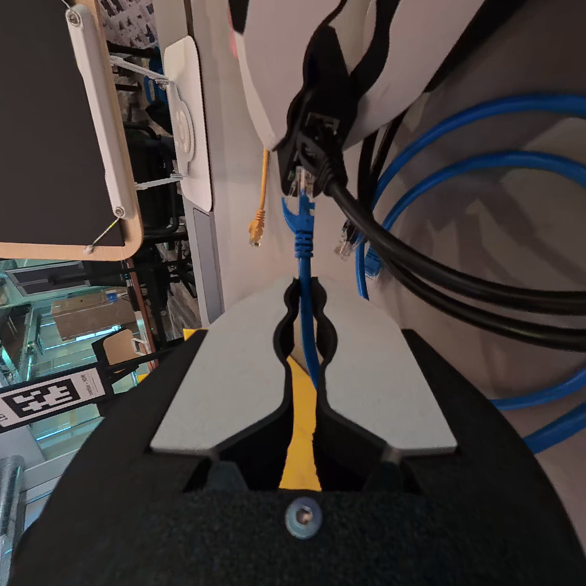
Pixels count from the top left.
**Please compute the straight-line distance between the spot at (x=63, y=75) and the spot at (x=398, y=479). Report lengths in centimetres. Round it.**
~48cm.

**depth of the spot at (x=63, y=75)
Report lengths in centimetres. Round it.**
~36cm.

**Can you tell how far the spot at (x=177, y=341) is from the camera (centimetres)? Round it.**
~294cm.

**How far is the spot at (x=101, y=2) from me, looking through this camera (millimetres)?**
~1764mm.

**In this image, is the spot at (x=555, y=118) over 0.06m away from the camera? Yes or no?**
Yes.

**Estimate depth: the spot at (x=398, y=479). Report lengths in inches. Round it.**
~2in.

